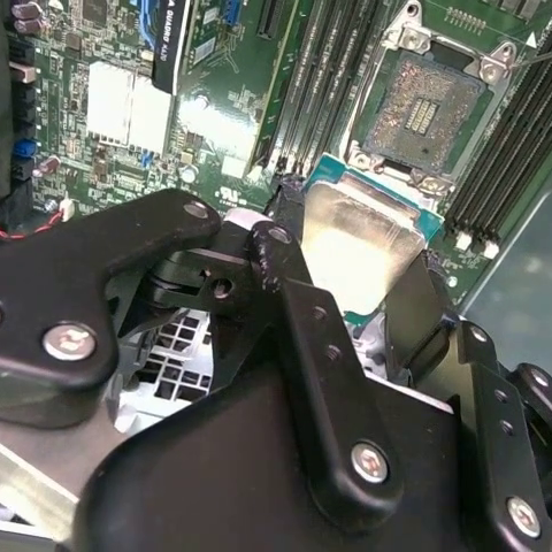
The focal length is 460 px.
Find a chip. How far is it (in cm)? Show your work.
Pixel: (427, 106)
Edges: (404, 163), (445, 67)
Size in the image = sqrt((445 - 404)^2 + (163 - 67)^2) = 104 px
True size ≈ 5.6 cm
Distance from the camera = focal length * true size / size in the image = 460 * 5.6 / 104 = 24.8 cm
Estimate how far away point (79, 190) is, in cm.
29.2
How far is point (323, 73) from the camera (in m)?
0.248
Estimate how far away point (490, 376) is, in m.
0.100
